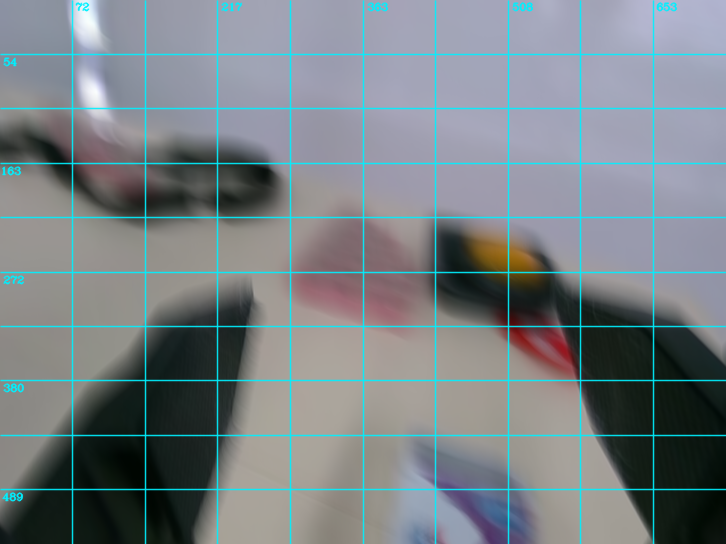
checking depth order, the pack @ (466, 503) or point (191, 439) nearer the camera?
point (191, 439)
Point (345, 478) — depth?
23.7 centimetres
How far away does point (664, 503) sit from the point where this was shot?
6.7 centimetres
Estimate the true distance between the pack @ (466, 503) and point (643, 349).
18.9 centimetres
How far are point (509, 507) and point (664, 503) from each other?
18.1 centimetres
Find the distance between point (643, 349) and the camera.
7.0 centimetres
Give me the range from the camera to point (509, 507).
22.4 centimetres
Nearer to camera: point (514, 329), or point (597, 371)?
point (597, 371)
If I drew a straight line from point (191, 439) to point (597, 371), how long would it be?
7.4 centimetres
